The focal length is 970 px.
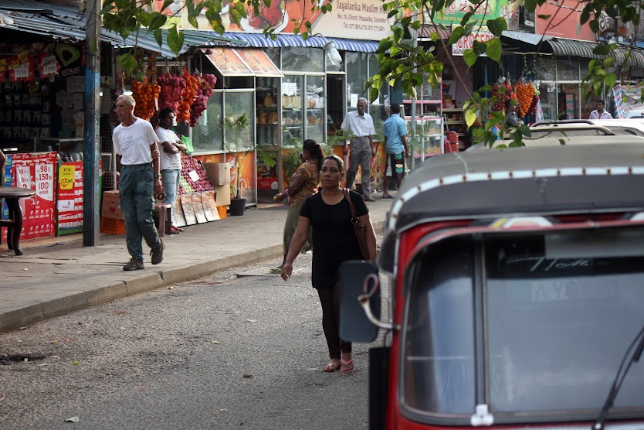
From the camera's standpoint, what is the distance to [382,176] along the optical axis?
22.7 m

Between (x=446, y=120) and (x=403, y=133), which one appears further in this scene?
(x=446, y=120)

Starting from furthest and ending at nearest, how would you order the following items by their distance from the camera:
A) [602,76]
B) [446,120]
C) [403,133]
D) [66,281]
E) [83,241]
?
[446,120] → [403,133] → [83,241] → [66,281] → [602,76]

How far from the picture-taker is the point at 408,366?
3.13m

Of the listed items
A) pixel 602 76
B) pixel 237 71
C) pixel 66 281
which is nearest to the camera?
pixel 602 76

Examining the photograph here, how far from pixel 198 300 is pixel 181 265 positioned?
156 centimetres

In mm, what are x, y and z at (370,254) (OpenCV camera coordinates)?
(349, 282, 7004)

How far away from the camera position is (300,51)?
1964cm

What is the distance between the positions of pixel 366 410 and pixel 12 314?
4.02m

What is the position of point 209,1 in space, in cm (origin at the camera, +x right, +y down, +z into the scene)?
(-64, -122, 553)

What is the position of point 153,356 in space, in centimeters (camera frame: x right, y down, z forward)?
(-135, 114, 778)

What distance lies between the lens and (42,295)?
9672 mm

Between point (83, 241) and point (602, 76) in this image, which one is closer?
point (602, 76)

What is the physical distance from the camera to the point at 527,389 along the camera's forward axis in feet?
10.0

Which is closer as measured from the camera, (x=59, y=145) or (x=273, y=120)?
(x=59, y=145)

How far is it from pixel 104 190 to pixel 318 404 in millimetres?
9256

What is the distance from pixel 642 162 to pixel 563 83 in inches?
1050

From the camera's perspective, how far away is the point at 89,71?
42.0ft

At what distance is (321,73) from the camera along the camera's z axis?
66.3 ft

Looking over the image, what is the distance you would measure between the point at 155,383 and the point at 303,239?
1485 millimetres

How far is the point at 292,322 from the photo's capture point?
9.02 metres

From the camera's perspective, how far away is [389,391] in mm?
3314

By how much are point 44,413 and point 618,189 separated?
444cm
